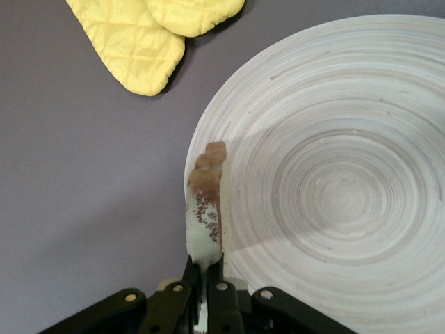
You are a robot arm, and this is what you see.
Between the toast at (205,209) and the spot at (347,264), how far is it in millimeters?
201 mm.
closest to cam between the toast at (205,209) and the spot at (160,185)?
The toast at (205,209).
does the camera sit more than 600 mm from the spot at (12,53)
No.
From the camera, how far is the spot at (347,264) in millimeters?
267 mm.
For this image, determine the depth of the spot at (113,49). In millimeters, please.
294 mm.
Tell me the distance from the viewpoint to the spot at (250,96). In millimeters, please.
244 mm.
